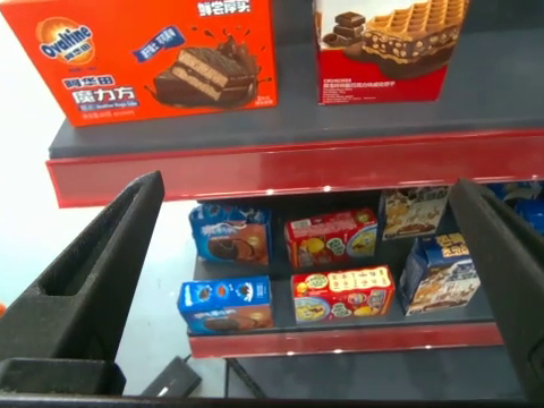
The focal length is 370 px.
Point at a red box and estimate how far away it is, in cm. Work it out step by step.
Location: (331, 238)
Edge pixels: (288, 246), (375, 230)
Apparent span = √((375 − 288)² + (246 − 230)²) = 88 px
Real span ≈ 14.1 cm
Depth = focal length × real span / apparent span = 370 × 14.1 / 88 = 59.3 cm
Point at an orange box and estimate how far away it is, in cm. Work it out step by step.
Location: (139, 60)
Edge pixels: (33, 62), (273, 62)
Apparent span = 273 − 33 = 240 px
Real span ≈ 16.4 cm
Depth = focal length × real span / apparent span = 370 × 16.4 / 240 = 25.3 cm
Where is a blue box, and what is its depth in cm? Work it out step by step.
Location: (223, 305)
Edge pixels: (179, 309), (268, 303)
Apparent span = √((268 − 179)² + (309 − 303)²) = 89 px
Real span ≈ 12.4 cm
Depth = focal length × real span / apparent span = 370 × 12.4 / 89 = 51.6 cm
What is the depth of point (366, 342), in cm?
55.6
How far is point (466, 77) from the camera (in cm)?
31.1
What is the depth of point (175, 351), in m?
1.040
